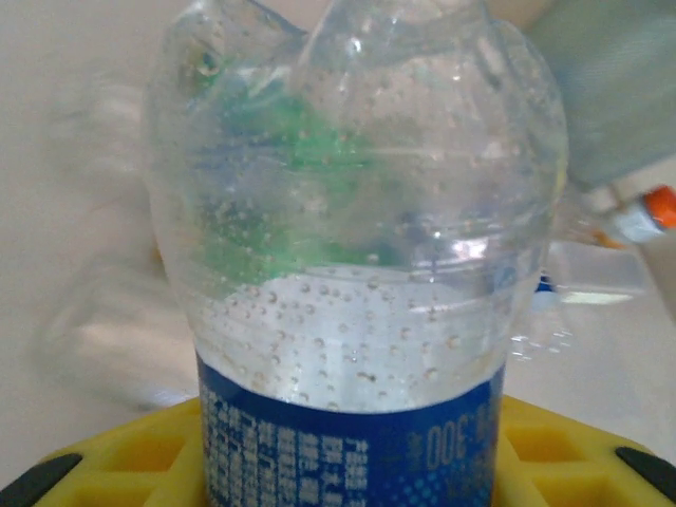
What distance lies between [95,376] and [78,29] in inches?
9.50

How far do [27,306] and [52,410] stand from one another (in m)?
0.055

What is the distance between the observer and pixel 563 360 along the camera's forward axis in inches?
17.00

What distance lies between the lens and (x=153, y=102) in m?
0.292

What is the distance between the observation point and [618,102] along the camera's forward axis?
40.9 centimetres

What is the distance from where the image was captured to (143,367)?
0.757 feet

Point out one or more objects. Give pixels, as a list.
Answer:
- clear plastic bottle (359,264)

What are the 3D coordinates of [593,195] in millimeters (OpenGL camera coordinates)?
(377, 84, -611)

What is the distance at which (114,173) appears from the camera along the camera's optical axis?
0.868 feet

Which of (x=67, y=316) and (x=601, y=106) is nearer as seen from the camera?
(x=67, y=316)

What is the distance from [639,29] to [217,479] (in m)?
0.486

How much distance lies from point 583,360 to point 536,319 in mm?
79

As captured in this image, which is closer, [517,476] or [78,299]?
[517,476]

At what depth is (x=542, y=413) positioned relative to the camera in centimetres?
7.5

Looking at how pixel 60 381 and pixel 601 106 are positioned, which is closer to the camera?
pixel 60 381

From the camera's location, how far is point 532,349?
41.4 centimetres

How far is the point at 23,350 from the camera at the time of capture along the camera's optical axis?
207 millimetres

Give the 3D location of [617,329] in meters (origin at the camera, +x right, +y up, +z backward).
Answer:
(0.348, -0.095, -0.514)
